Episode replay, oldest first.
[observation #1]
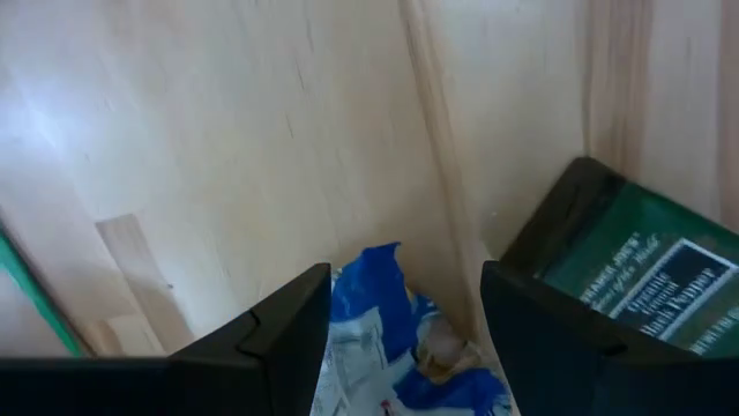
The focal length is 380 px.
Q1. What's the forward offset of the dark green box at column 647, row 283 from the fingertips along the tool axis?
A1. 1.4 cm

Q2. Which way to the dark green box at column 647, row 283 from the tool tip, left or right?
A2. Right

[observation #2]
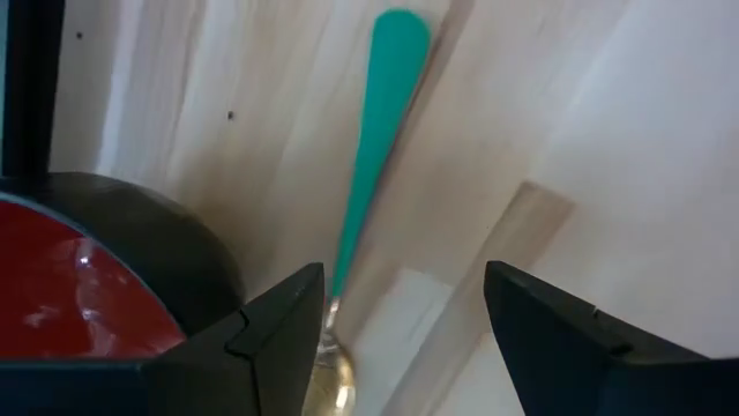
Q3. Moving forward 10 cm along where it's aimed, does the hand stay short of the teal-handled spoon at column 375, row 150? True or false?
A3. False

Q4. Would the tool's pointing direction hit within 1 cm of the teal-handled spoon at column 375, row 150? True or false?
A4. False

